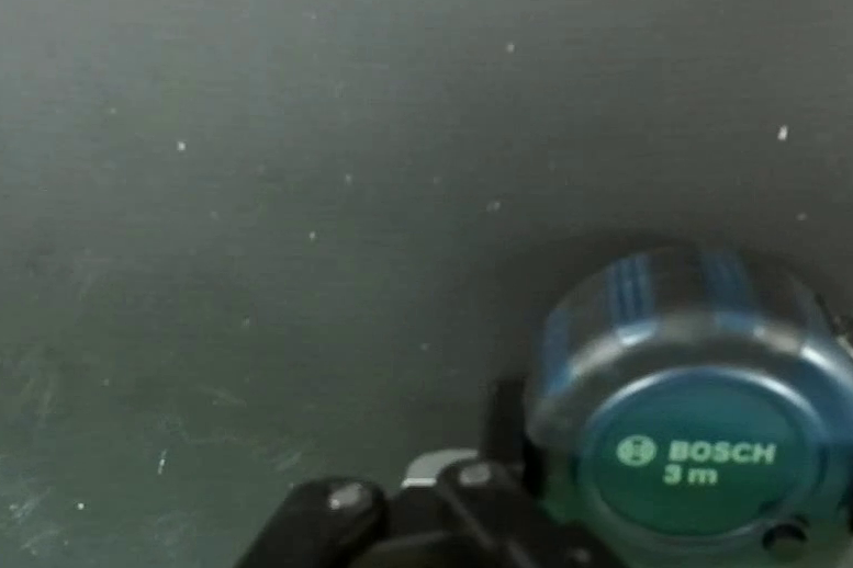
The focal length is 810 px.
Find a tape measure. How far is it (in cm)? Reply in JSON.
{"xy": [698, 390], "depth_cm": 13.0}
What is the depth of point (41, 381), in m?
0.186
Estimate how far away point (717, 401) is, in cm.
13.1
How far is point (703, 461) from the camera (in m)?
0.137
